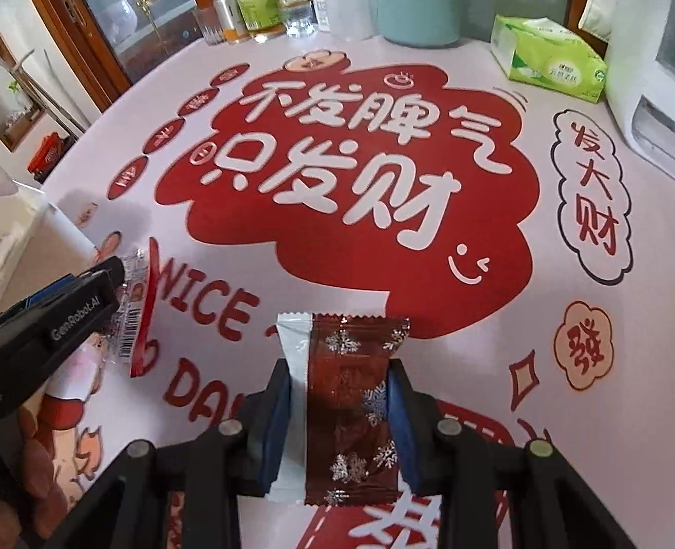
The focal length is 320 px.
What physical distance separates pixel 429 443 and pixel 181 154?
32.7 cm

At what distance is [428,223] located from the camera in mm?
197

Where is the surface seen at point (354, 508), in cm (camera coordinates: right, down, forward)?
(0.9, 11.9, 12.7)

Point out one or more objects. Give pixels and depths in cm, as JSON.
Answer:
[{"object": "brown snowflake-print wrapper", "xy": [352, 394], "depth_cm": 10.1}]

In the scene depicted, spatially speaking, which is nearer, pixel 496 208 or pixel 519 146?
pixel 496 208

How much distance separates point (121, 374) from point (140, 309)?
5.1cm

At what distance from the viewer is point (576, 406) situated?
0.424 feet

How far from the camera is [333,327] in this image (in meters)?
0.112

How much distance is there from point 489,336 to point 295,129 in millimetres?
232

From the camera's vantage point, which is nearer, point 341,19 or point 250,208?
point 250,208

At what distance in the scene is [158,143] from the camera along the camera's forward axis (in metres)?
0.302

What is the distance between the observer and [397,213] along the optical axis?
0.204 meters

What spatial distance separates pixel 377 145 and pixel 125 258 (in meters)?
0.231

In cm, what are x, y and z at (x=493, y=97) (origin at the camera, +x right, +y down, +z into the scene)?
(16.1, -18.5, 25.8)

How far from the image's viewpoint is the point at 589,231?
176 mm

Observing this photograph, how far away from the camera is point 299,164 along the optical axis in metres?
0.239

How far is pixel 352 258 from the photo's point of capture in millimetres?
193

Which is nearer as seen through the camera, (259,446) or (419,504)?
(259,446)
